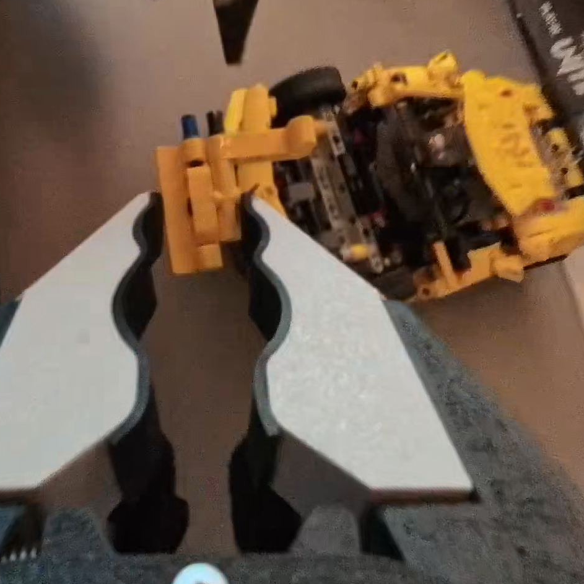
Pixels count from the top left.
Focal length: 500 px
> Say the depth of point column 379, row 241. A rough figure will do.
25 cm from the camera.
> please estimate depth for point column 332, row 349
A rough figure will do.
That's 9 cm.
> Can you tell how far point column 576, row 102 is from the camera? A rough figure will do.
It's roughly 50 cm from the lens.
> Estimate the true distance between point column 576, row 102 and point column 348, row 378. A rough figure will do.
I'd say 52 cm.
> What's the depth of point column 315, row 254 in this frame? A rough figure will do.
Point column 315, row 254 sits about 11 cm away.
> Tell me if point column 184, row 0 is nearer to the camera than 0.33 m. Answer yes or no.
Yes
